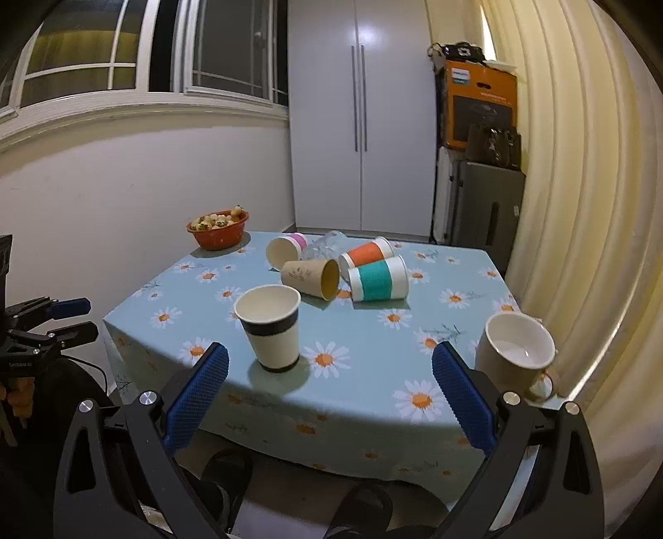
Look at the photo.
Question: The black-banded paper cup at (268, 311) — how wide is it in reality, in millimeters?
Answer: 61 mm

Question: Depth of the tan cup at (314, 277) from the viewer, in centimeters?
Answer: 40.9 cm

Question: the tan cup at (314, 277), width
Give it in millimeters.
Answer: 58 mm

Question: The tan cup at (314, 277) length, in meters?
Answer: 0.100 m

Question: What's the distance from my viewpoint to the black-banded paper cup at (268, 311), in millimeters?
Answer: 296 mm

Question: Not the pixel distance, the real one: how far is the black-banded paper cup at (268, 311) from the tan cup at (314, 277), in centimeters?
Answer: 12.9 cm

